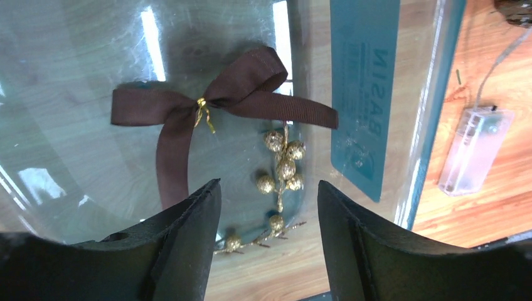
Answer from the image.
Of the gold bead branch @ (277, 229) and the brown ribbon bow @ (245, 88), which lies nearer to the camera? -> the brown ribbon bow
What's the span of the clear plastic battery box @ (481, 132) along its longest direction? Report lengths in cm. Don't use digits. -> eight centimetres
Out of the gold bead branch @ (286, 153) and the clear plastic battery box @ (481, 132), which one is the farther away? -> the clear plastic battery box
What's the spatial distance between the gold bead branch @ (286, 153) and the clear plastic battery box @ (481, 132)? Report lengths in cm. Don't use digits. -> sixteen centimetres
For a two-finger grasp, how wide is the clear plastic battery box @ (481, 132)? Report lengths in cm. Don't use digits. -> four centimetres
